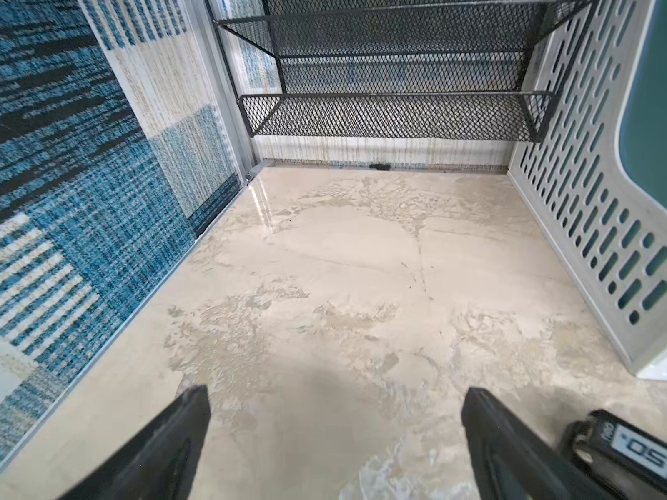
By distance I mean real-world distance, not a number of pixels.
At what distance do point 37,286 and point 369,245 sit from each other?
0.304m

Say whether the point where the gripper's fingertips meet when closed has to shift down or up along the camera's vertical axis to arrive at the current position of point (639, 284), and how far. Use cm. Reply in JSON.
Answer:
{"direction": "up", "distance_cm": 2.7}

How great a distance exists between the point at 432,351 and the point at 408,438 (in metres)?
0.058

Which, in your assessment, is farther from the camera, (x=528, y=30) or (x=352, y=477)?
(x=528, y=30)

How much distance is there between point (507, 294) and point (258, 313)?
0.699 feet

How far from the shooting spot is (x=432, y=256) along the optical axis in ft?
0.888

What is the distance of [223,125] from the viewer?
45.7 centimetres

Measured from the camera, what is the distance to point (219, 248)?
1.054ft

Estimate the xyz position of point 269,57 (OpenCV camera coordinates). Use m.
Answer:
(-0.093, -0.264, 0.405)

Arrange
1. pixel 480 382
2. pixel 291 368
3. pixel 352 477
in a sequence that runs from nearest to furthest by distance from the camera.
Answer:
pixel 352 477, pixel 480 382, pixel 291 368

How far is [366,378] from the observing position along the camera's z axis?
0.652 feet

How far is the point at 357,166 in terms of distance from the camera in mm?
420

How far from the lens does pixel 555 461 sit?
2.59 inches

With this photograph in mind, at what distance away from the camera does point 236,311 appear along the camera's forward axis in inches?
10.07

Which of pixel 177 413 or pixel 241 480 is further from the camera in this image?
pixel 241 480

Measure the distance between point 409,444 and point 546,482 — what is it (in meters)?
0.124

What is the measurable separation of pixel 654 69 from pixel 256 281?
0.324m

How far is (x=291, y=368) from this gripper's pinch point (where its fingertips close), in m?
0.124

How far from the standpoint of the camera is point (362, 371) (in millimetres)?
202

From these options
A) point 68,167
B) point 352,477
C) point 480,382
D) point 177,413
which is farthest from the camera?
point 68,167

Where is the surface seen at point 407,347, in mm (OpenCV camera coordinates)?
(55, 68, 210)

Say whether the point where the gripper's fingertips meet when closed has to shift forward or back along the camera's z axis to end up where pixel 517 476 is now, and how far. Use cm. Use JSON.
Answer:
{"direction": "back", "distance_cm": 2.8}

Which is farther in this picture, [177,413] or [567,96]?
[567,96]

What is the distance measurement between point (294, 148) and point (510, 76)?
31.6cm

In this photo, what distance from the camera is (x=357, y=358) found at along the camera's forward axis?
210 mm

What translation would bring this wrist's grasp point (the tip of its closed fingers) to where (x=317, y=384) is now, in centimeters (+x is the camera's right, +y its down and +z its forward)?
(-1.4, 4.1, 10.4)

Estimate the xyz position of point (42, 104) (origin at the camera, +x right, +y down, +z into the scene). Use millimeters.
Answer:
(-253, -119, 246)
